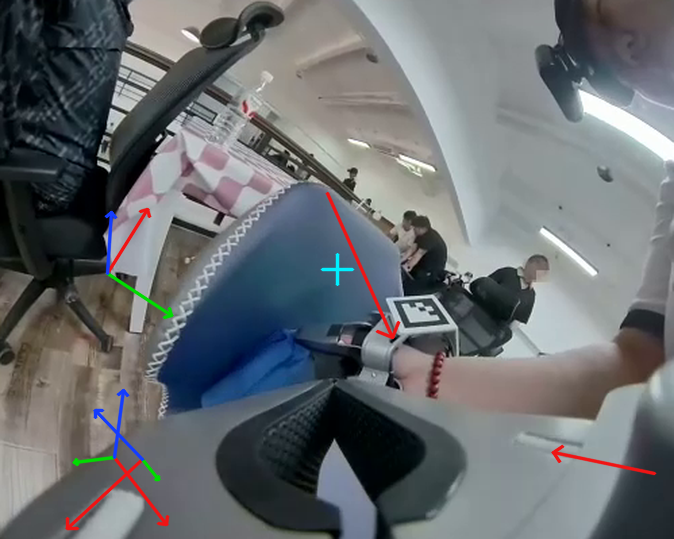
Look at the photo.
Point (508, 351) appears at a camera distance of 336.5 cm.
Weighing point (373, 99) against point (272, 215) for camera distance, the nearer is point (272, 215).
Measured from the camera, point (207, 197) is 47.0 cm away.
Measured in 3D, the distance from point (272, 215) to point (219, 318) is 11.1 cm.
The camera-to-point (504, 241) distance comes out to 380.8 cm.
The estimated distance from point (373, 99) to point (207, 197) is 496.3 cm.
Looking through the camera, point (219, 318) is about 16.9 cm away.
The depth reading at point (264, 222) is 19.1 cm.
